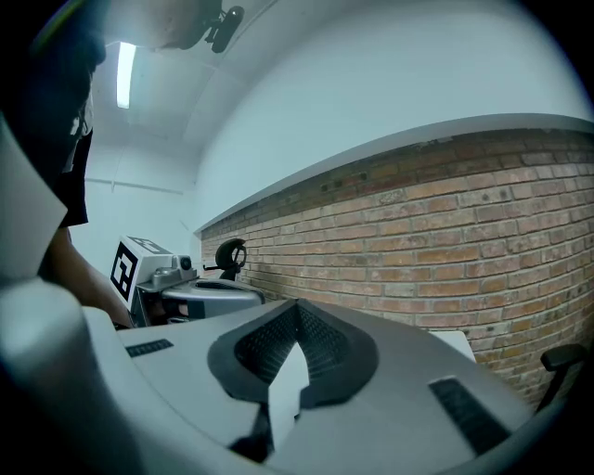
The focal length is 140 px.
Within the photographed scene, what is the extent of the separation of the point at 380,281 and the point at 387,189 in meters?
0.35

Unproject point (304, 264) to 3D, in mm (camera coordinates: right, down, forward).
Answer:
(39, 164, 702)

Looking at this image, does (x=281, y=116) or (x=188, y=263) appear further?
(x=281, y=116)

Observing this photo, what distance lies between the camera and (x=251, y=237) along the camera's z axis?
1029 mm

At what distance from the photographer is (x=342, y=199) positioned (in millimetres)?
592

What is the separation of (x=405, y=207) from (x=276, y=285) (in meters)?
0.78

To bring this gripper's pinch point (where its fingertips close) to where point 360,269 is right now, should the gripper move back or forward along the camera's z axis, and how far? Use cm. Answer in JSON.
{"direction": "forward", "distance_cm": 41.6}

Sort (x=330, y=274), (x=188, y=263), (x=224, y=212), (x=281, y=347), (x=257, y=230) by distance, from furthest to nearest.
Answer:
(x=224, y=212), (x=257, y=230), (x=330, y=274), (x=188, y=263), (x=281, y=347)

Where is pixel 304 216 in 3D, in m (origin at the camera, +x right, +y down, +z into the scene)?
(0.039, -0.083, 0.719)

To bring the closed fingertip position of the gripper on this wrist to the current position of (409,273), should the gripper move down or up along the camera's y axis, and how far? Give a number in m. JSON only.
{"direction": "down", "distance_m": 0.089}

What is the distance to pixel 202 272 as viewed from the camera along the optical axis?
38.20 inches

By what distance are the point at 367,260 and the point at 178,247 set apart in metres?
2.62

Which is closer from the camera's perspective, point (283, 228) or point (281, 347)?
point (281, 347)

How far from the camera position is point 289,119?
0.65m

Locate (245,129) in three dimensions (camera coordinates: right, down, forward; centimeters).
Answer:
(-43.2, -86.3, 98.0)

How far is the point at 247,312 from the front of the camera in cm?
7.9

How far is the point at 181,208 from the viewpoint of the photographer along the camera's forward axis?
6.447 feet

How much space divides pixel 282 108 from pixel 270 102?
0.729ft

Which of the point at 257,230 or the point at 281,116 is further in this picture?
the point at 257,230

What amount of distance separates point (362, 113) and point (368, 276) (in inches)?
24.25

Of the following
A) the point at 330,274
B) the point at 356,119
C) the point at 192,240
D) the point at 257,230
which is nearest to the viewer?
the point at 356,119

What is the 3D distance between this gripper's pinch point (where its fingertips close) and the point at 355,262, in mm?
501

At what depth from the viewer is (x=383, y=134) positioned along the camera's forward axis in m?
0.35

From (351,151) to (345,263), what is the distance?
1.430ft

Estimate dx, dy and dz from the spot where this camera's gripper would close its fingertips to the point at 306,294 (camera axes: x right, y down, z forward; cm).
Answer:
(5.5, 26.3, 57.5)

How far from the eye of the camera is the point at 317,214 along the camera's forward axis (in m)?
0.67

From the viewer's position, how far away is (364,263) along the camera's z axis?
1.692ft
